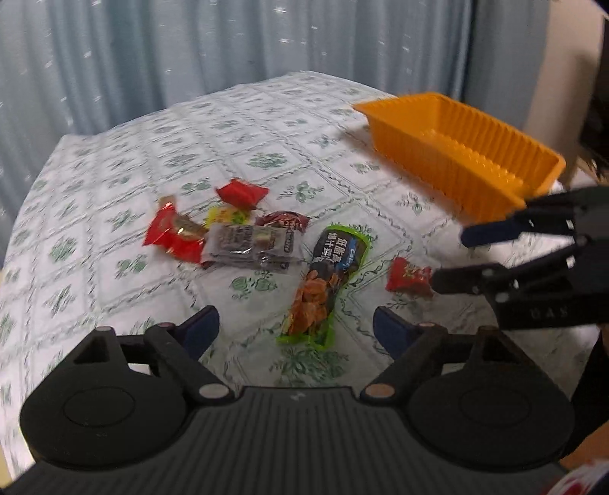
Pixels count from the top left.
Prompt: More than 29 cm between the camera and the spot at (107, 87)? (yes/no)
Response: yes

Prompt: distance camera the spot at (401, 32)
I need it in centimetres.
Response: 94 cm

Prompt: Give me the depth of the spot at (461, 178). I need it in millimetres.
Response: 265 mm

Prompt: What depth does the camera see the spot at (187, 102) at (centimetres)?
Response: 63 cm

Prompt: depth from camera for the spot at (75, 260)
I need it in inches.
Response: 10 in

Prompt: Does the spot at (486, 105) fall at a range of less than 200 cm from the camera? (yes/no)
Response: yes

